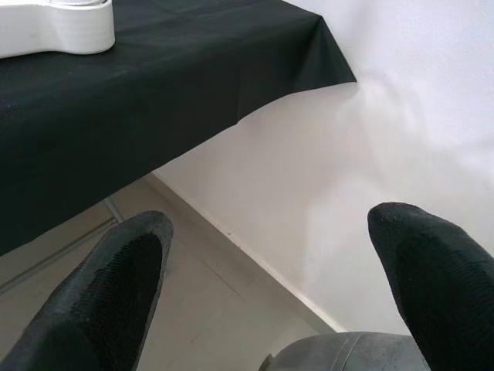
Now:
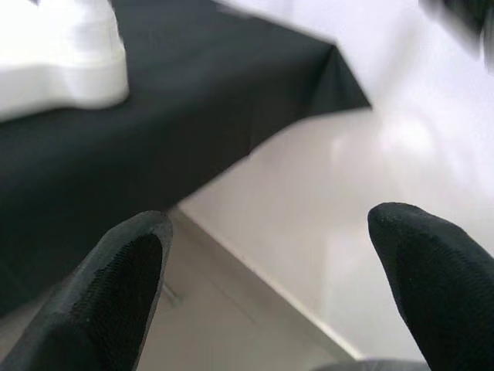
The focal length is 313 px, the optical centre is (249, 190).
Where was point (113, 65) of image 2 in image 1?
[99, 9]
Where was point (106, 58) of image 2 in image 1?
[94, 4]
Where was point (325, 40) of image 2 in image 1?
[312, 11]
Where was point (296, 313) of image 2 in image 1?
[277, 287]
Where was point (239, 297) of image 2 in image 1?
[223, 270]
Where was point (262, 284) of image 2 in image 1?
[246, 258]
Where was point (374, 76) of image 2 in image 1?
[359, 50]
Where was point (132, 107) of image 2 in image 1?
[118, 54]
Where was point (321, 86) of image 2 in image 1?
[307, 57]
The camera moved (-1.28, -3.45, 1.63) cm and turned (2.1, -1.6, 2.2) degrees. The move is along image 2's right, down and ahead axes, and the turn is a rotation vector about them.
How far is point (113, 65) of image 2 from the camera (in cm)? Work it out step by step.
Match in image 1: (99, 9)
Lens distortion: small
Corrected for the turn = (99, 9) rotated by (-2.1, 1.6, -2.2) degrees = (106, 32)
Disparity in y = 32 - 65 = -33 px
Pixels from centre = 32 - 190 = -158 px
Depth = (focal length · move down - pixels from centre · move ahead) / disparity = (313 · (-3.45) - (-158) · 1.63) / (-33) = (-1079.85 - (-257.54)) / (-33) = -822.31 / (-33) = 24.9 cm
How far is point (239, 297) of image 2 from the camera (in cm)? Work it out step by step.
Match in image 1: (223, 270)
Lens distortion: small
Corrected for the turn = (223, 270) rotated by (-2.1, 1.6, -2.2) degrees = (235, 283)
Disparity in y = 283 - 297 = -14 px
Pixels from centre = 283 - 190 = 93 px
Depth = (focal length · move down - pixels from centre · move ahead) / disparity = (313 · (-3.45) - 93 · 1.63) / (-14) = (-1079.85 - 151.59) / (-14) = -1231.44 / (-14) = 88.0 cm
